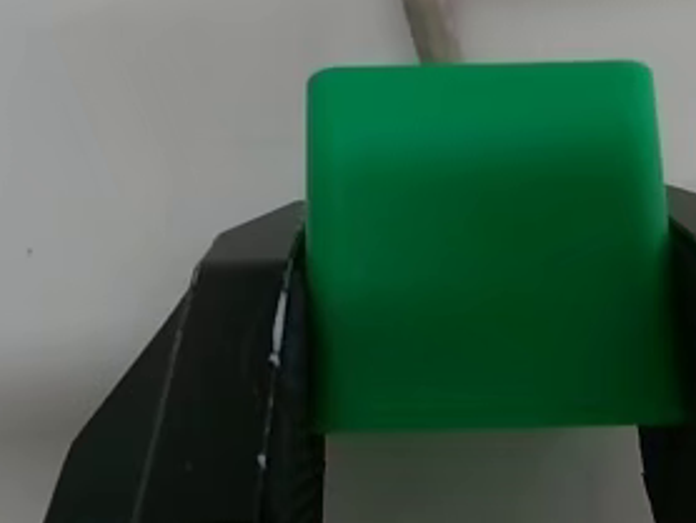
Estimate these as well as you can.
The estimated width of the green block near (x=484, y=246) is three centimetres.
